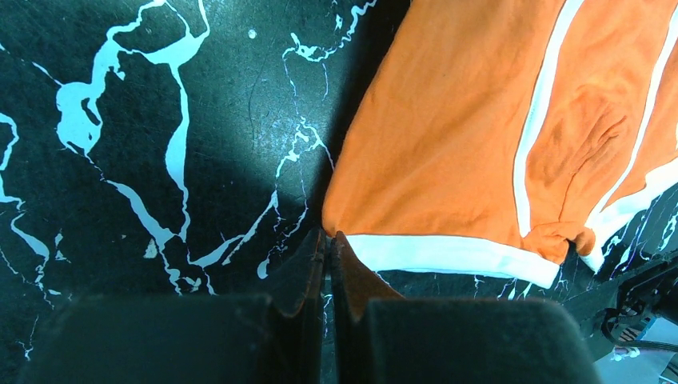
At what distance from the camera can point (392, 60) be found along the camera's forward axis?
0.445ft

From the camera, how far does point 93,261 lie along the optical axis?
117mm

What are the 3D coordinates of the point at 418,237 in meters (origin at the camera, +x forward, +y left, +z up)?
(0.175, -0.044, -0.021)

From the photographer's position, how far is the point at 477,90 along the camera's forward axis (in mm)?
159

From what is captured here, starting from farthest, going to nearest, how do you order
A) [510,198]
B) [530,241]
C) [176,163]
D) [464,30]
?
[530,241]
[510,198]
[464,30]
[176,163]

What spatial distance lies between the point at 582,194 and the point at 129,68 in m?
0.261

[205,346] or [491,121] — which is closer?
[205,346]

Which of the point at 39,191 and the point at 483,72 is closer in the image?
the point at 39,191

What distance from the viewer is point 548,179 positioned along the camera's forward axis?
0.210 meters

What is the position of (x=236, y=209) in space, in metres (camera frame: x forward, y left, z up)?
(0.133, 0.037, -0.005)

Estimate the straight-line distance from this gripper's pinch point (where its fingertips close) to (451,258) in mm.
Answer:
79

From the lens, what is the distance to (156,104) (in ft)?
0.353

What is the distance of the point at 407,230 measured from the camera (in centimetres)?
17.1

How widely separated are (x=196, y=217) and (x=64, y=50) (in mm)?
63

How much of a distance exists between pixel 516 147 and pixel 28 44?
20.4 centimetres

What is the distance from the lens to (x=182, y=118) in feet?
0.369

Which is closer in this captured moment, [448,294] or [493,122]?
[493,122]

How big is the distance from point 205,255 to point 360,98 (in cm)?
8.7

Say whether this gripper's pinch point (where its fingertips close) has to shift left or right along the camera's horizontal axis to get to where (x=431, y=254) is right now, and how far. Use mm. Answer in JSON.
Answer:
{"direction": "right", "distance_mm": 54}

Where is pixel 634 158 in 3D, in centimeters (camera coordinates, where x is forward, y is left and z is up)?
(23.6, -20.9, 2.5)

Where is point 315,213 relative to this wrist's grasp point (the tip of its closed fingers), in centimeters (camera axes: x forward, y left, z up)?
(0.1, 0.5, 1.0)

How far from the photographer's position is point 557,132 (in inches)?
7.83

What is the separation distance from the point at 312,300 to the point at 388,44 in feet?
0.342

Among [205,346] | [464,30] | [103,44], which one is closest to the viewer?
[205,346]

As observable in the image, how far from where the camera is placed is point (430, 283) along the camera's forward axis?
0.205m

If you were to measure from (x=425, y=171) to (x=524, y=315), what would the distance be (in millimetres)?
134

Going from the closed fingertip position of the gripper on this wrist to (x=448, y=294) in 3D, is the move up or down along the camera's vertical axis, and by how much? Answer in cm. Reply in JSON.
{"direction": "down", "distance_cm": 4.5}
